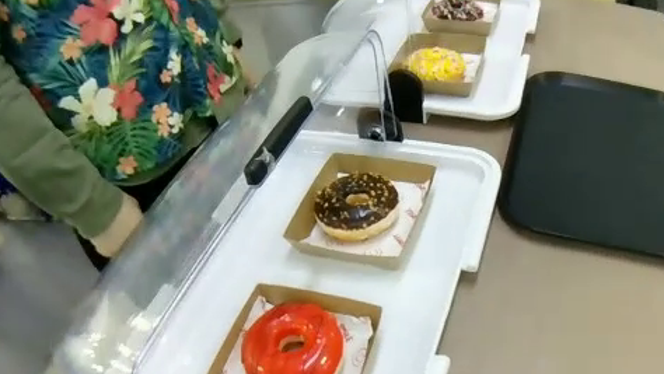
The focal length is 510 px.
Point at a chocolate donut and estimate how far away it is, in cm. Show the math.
Location: (357, 206)
Edges: (314, 206), (398, 206)
Size in pixels = 398 - 314 = 84 px
Real size: about 9.1 cm
Depth = focal length * real size / size in pixels = 510 * 9.1 / 84 = 55.2 cm
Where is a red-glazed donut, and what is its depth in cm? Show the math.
Location: (292, 349)
Edges: (241, 350), (342, 350)
Size in pixels = 342 - 241 = 101 px
Real size: about 9.0 cm
Depth = focal length * real size / size in pixels = 510 * 9.0 / 101 = 45.4 cm
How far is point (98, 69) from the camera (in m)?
0.57
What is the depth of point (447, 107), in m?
0.66
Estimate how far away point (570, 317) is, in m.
0.46
